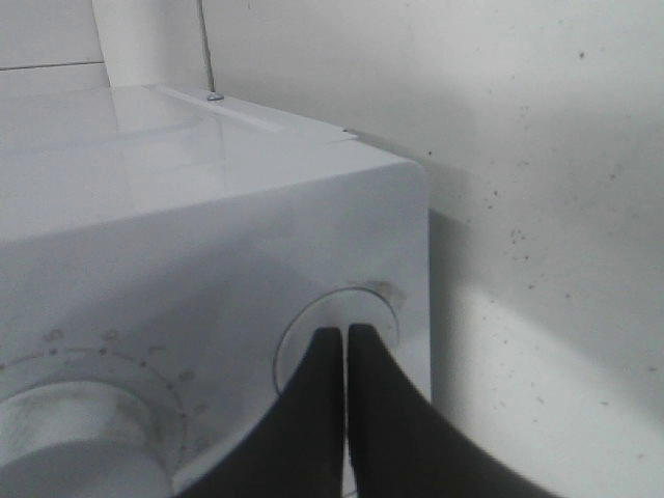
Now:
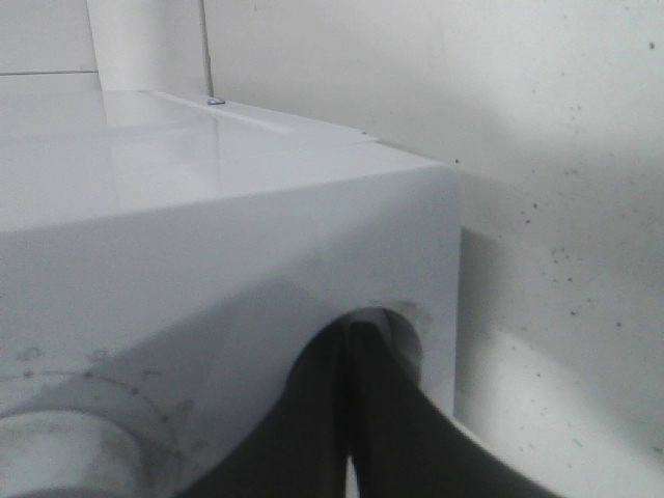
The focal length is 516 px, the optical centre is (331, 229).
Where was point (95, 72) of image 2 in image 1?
[102, 62]
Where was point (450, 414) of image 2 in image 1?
[429, 382]
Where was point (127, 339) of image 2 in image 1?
[134, 321]
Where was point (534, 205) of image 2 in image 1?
[495, 193]
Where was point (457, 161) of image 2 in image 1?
[429, 153]
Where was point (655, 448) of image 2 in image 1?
[599, 404]
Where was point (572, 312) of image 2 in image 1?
[529, 287]
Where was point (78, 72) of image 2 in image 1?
[85, 63]
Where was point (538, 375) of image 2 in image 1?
[504, 343]
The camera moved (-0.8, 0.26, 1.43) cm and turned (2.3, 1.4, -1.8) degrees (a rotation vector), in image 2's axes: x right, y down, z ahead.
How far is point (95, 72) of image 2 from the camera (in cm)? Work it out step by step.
In image 1: (102, 62)
Lens distortion: small
Without the rotation = (102, 62) rotated by (-2.3, -1.4, 1.8) degrees = (95, 76)
Parallax in y = 76 - 72 = 4 px, too small to triangulate
Estimated depth ≈ 76.8 cm
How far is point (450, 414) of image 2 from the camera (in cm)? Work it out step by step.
In image 1: (429, 382)
Lens distortion: small
Without the rotation = (429, 382) rotated by (-2.3, -1.4, 1.8) degrees = (412, 407)
Parallax in x = 412 - 450 = -38 px
Pixels from centre = 412 - 331 = 81 px
Depth = (focal length × move right - pixels from centre × move ahead) / parallax = (516 × (-0.8) - 81 × 1.43) / (-38) = (-412.8 - 115.83) / (-38) = -528.63 / (-38) = 13.9 cm
